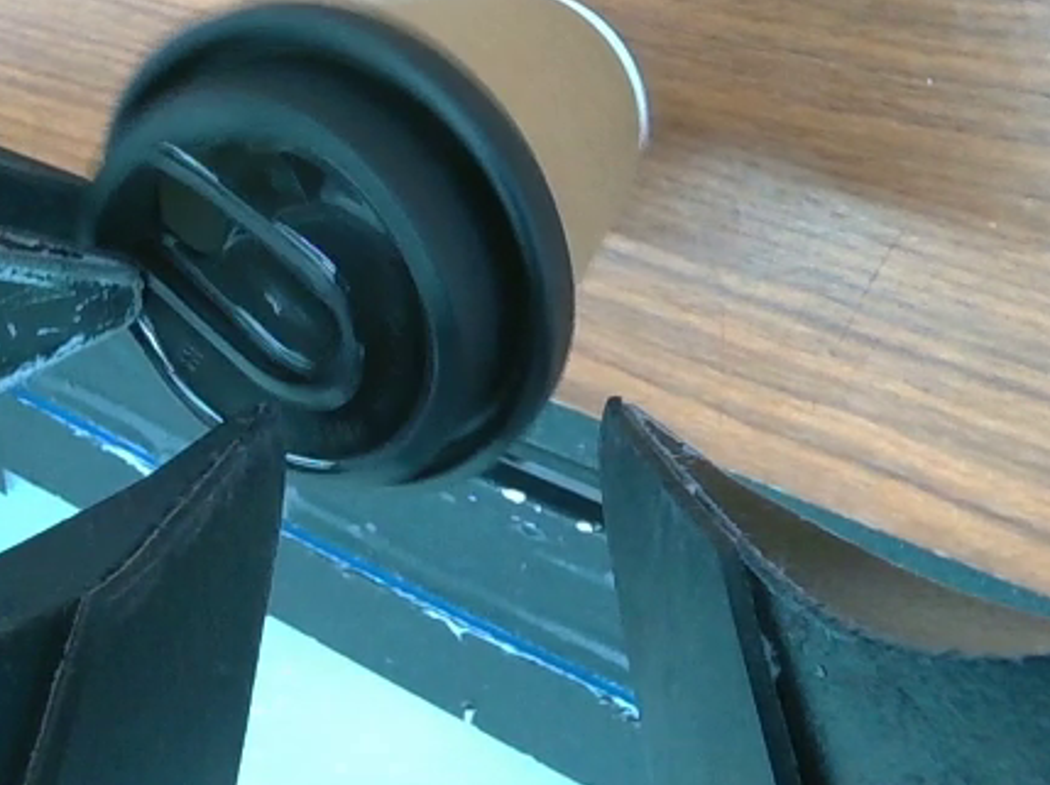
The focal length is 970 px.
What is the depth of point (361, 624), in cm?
35.7
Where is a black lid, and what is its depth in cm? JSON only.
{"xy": [334, 209], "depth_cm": 13.8}
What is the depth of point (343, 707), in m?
0.386
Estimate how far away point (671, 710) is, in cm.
10.2
